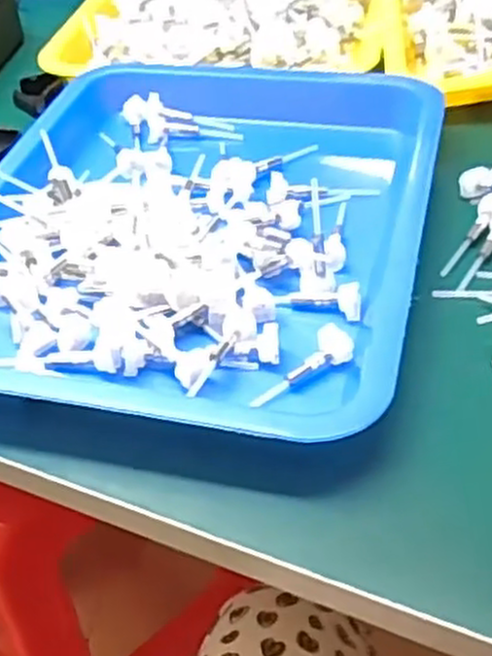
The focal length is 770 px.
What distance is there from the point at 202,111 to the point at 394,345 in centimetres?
29.0

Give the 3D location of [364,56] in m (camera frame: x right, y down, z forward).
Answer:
(0.086, -0.198, 0.585)

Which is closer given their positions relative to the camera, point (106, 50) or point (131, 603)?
point (106, 50)

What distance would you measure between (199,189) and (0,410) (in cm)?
18.9

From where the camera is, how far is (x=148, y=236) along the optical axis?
40.6 centimetres

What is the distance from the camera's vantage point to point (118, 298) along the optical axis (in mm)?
395

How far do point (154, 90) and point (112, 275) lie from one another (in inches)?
8.44

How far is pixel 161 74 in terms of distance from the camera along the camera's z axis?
57.1cm

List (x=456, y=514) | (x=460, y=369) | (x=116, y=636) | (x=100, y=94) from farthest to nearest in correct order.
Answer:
(x=116, y=636), (x=100, y=94), (x=460, y=369), (x=456, y=514)

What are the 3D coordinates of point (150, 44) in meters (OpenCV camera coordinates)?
(-0.077, -0.226, 0.629)

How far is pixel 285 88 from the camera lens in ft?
1.865

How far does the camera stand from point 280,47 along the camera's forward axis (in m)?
0.604

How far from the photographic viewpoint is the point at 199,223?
432 millimetres

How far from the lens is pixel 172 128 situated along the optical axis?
550 mm

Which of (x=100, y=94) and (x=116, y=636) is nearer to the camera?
(x=100, y=94)

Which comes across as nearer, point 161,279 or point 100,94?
point 161,279

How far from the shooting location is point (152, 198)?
1.489ft

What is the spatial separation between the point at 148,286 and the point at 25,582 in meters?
0.411

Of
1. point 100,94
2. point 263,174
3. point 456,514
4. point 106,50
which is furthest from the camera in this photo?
point 106,50

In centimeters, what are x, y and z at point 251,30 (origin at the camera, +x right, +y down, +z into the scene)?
(0.3, -22.8, 61.1)

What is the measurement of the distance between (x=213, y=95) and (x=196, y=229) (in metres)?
0.184

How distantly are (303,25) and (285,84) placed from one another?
85 mm

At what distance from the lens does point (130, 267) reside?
1.323 ft
